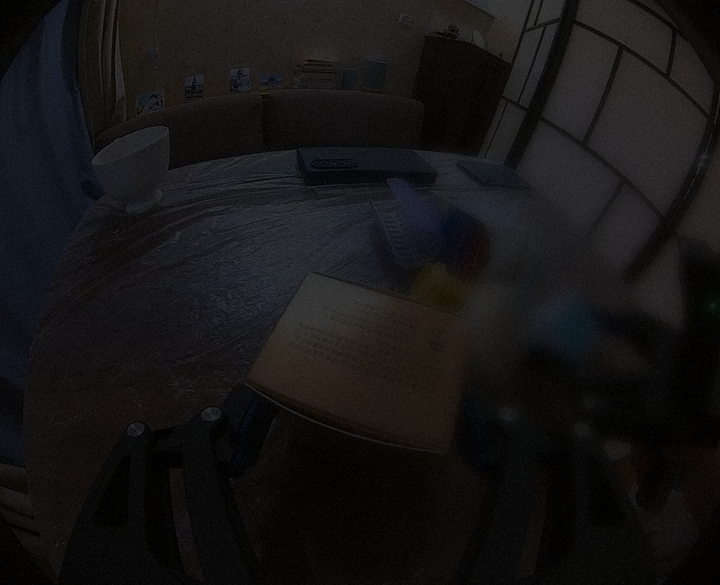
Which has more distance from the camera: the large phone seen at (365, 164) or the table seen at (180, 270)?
the large phone
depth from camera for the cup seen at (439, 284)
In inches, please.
approximately 6.1 inches
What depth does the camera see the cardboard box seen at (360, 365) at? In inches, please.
approximately 2.8 inches
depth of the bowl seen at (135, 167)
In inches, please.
approximately 6.3 inches
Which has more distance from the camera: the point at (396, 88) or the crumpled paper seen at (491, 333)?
the point at (396, 88)
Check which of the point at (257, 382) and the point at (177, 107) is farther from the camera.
the point at (177, 107)
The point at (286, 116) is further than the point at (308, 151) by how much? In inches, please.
approximately 35.2 inches
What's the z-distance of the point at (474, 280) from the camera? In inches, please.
approximately 6.6 inches
